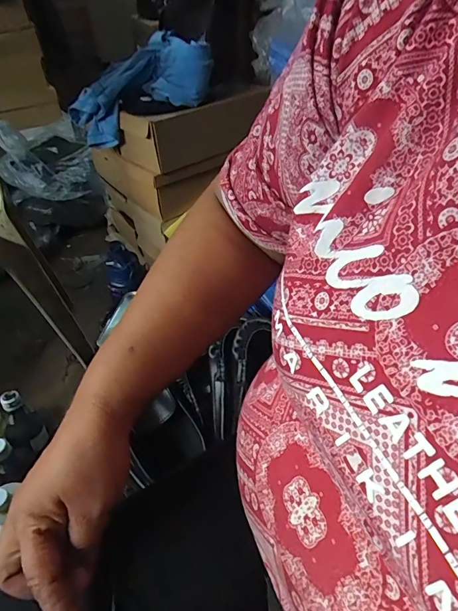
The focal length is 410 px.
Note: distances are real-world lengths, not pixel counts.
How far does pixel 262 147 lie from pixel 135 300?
0.146 m

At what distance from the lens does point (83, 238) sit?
4.974 feet

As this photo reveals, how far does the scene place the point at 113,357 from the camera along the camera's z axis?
290mm

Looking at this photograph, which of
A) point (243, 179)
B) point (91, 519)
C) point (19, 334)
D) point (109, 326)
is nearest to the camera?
point (91, 519)

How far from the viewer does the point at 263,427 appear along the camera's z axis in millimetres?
244

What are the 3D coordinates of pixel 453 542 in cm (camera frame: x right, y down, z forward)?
(6.8, 7.2, 12.4)

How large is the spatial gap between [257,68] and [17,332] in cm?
95.1

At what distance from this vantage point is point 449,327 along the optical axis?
0.135 m

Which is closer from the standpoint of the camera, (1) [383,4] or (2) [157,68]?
(1) [383,4]

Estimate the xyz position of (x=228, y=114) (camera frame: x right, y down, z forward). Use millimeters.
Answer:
(-2, -425, 903)

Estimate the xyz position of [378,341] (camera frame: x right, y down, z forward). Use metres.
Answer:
(0.056, 0.013, 0.151)

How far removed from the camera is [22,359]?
3.469 feet

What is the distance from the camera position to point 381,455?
0.474ft

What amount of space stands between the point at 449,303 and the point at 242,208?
0.621 feet

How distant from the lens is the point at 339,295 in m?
0.166

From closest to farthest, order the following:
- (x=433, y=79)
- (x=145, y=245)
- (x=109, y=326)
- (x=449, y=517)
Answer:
1. (x=449, y=517)
2. (x=433, y=79)
3. (x=109, y=326)
4. (x=145, y=245)

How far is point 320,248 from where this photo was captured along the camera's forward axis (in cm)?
17.9

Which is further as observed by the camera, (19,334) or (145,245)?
(19,334)

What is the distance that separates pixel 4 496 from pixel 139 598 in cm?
48.1

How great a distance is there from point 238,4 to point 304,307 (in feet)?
3.055

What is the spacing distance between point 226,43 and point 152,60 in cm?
16.0

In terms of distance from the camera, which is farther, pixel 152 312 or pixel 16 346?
pixel 16 346

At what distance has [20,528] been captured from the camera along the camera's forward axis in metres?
0.246
